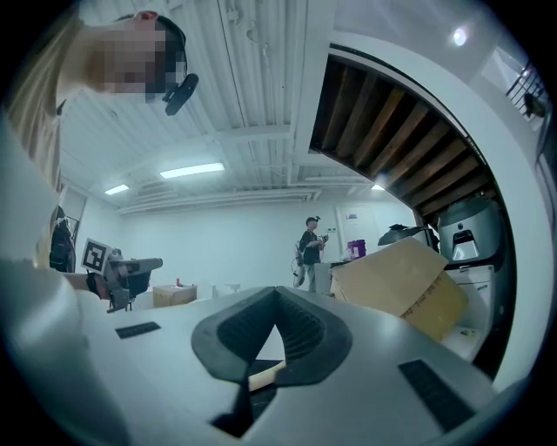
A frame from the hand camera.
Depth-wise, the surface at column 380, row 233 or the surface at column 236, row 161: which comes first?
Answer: surface at column 236, row 161
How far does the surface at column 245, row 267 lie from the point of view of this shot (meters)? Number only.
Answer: 2.70
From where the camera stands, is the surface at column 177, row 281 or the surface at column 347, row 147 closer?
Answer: surface at column 347, row 147
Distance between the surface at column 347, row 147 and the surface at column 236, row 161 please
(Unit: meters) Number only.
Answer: 1.90
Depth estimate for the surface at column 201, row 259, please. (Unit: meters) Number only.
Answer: 2.75
